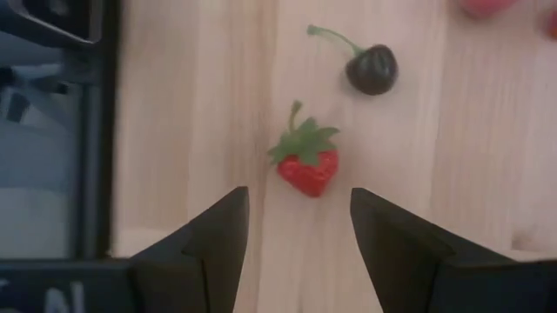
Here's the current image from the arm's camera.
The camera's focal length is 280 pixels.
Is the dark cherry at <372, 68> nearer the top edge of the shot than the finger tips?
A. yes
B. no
A.
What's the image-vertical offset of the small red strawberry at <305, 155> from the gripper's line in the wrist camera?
up by 0.5 cm
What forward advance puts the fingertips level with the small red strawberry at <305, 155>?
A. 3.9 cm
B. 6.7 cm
A.
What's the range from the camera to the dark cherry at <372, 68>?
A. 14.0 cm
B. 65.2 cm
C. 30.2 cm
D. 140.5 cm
A.
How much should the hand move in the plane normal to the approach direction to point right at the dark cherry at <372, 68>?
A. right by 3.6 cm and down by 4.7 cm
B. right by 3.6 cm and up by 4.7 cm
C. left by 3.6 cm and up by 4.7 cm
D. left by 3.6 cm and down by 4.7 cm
B.
